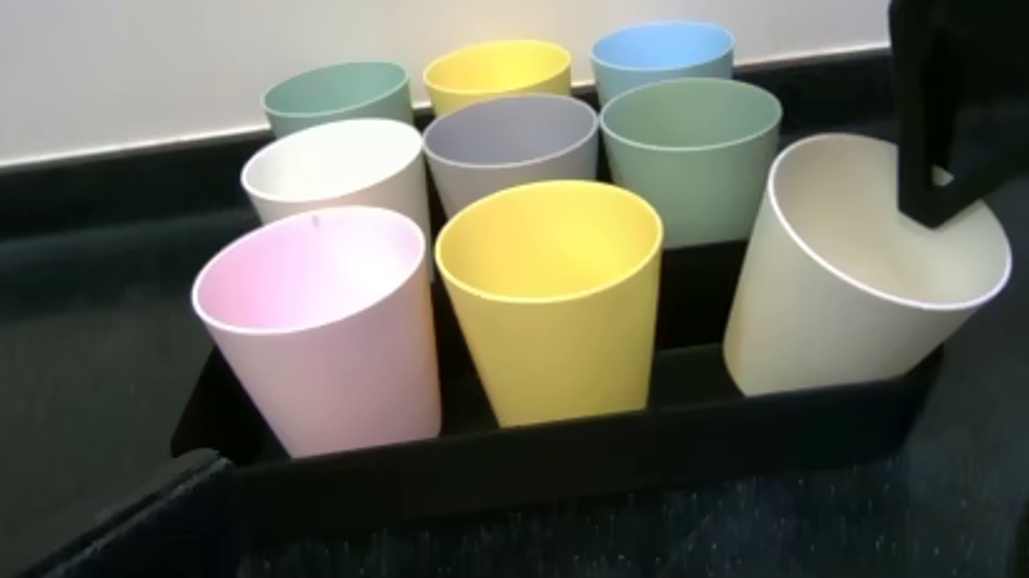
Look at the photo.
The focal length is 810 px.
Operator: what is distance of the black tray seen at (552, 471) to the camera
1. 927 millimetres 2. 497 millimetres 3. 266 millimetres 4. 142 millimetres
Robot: 3
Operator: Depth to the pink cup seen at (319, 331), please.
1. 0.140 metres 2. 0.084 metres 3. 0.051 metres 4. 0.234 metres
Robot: 4
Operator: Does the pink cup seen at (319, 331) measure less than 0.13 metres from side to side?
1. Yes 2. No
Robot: 1
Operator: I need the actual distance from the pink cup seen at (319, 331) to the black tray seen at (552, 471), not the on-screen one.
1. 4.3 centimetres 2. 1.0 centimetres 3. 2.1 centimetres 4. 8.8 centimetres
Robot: 4
